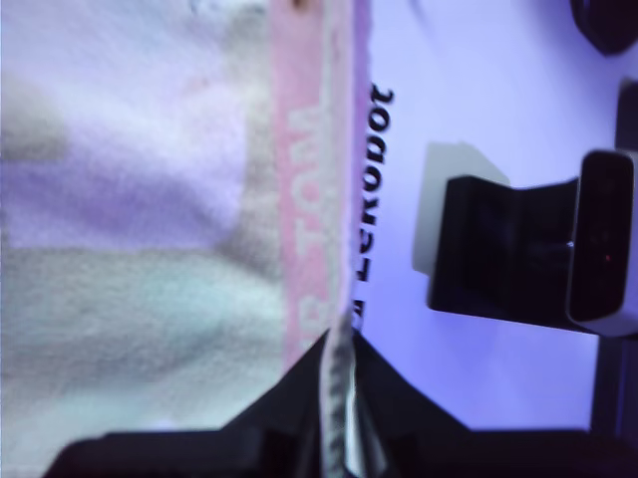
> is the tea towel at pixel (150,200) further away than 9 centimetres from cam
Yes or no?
Yes
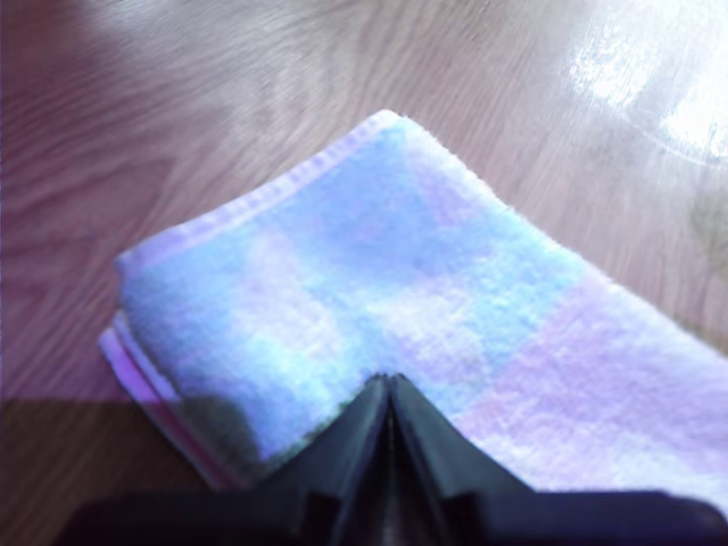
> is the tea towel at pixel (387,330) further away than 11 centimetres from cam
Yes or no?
Yes
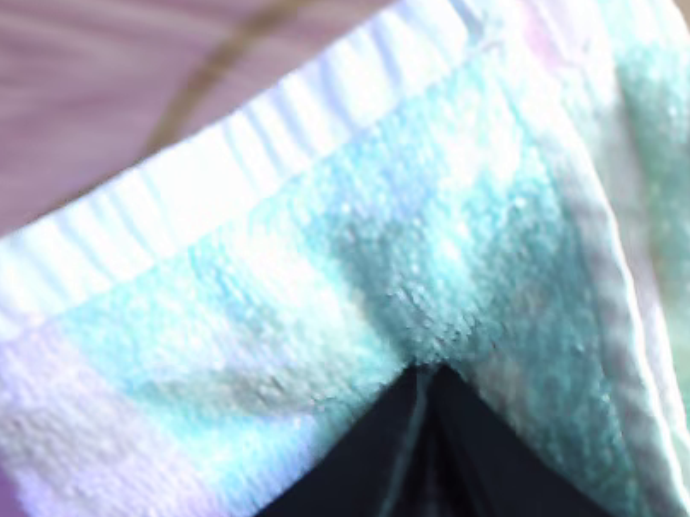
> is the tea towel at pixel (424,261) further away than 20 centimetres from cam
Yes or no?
No
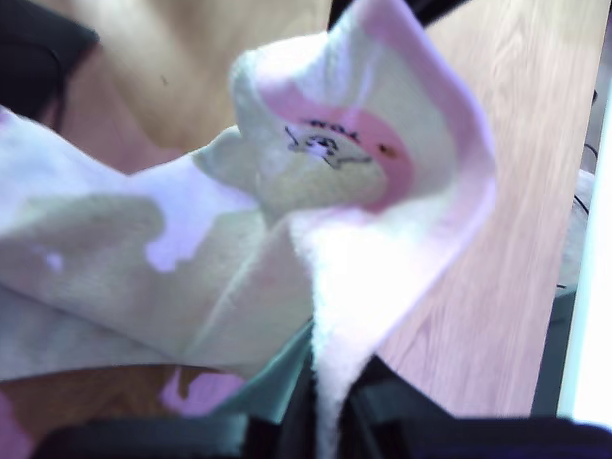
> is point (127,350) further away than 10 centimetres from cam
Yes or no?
Yes
